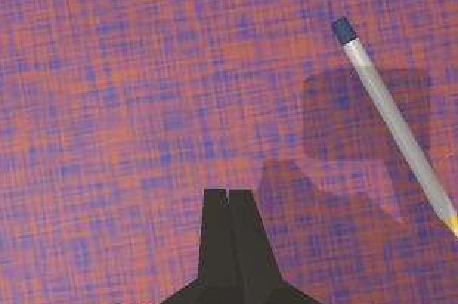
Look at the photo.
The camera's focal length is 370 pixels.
Question: In this image, is the pen seen at (x=396, y=124) less than 4.7 cm from the tips of the fingers? Write 1 for yes and 0 for no.
Answer: 0

Question: How should I move, left or right, to get my gripper in line with point (x=111, y=291)? Answer in a sentence.
Answer: To bring the tool in line with point (x=111, y=291), nudge it left.

Question: Is the gripper currently to the right of point (x=48, y=195), so that it must move left? Write 1 for yes and 0 for no.
Answer: 1

Question: How far forward, along the gripper's axis, is point (x=111, y=291) from the tips of the jaws? A rough figure will do. Answer in a sentence.
Answer: Looking down the gripper's axis, the fingertips are behind point (x=111, y=291) by 5 cm.

Question: wrist camera vertical offset from the gripper axis to point (x=111, y=291)
A rough figure will do. Answer in a sentence.
Answer: Seen from the wrist camera, point (x=111, y=291) sits off the gripper axis vertically, at 9 cm down.

